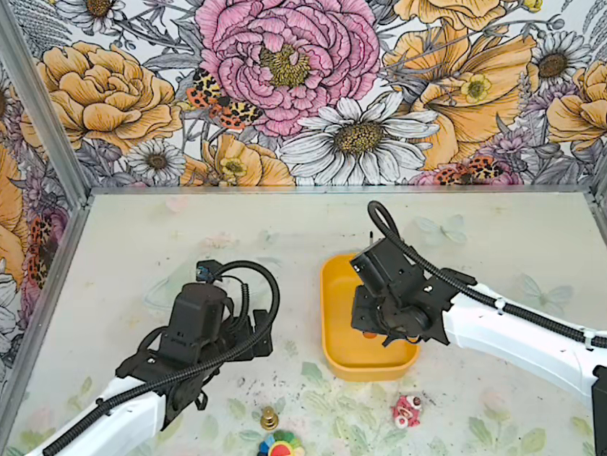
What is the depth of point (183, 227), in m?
1.176
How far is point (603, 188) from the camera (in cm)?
125.7
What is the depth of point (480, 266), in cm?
111.1
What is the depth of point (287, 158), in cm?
121.1
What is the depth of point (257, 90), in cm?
108.1
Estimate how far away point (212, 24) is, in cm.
98.2
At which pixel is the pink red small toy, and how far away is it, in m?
(405, 410), 0.864 m
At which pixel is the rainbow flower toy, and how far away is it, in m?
(280, 453), 0.851 m
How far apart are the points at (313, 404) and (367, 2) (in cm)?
69.3
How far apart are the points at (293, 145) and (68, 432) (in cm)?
80.0
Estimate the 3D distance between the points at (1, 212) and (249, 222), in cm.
46.3
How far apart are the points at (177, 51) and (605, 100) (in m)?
0.848
